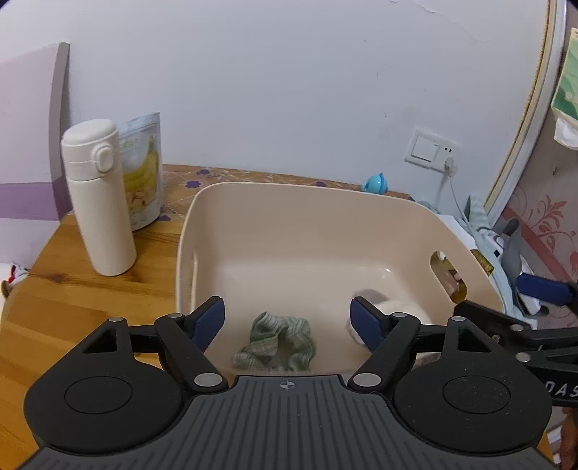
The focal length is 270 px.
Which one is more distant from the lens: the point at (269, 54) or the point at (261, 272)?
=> The point at (269, 54)
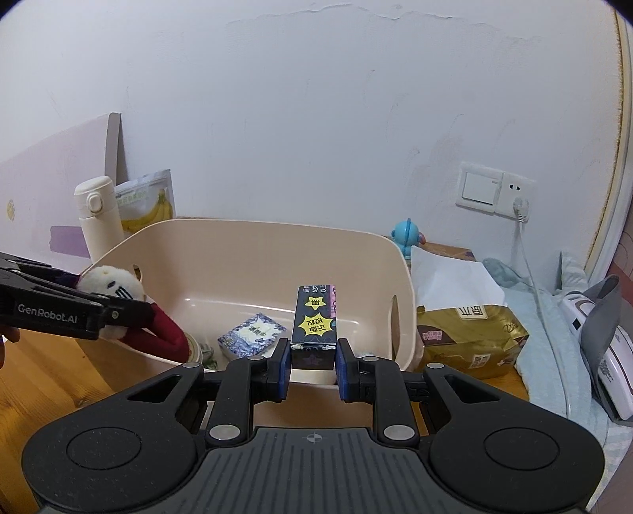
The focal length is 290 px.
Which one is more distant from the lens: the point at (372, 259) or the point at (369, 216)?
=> The point at (369, 216)
